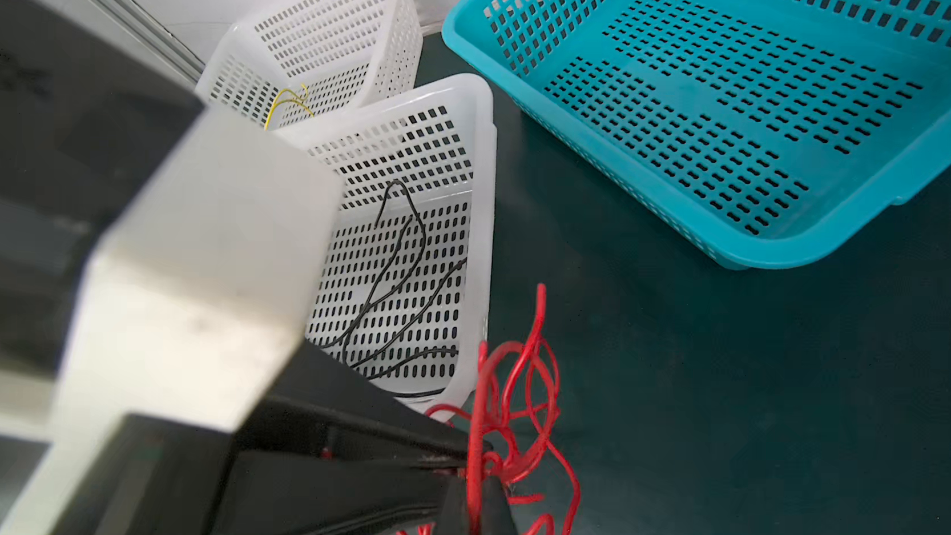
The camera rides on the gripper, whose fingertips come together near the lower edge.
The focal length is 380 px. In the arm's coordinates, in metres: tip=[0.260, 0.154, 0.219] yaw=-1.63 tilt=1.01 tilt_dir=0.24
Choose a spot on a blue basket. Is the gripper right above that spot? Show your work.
Blue basket: at (773, 87)
Going straight down, the gripper lands at: (599, 500)
Error right in the image ≈ 0.181 m
Error up in the image ≈ 0.284 m
Image right, in the arm's axes = (cos(yaw), sin(yaw)) = (cos(-1.63), sin(-1.63)) = (-0.059, -0.998)
Image up, in the arm's axes = (-sin(yaw), cos(yaw)) = (0.998, -0.059)
Move = error right · image right + error up · image up = 0.181 · (-0.059, -0.998) + 0.284 · (0.998, -0.059) = (0.273, -0.197) m
New position = tip + move = (0.260, 0.154) + (0.273, -0.197) = (0.533, -0.043) m
Distance to move = √(0.273² + (-0.197)²) = 0.337 m
Lined up (within 0.02 m)? 0.337 ≥ 0.02, so no
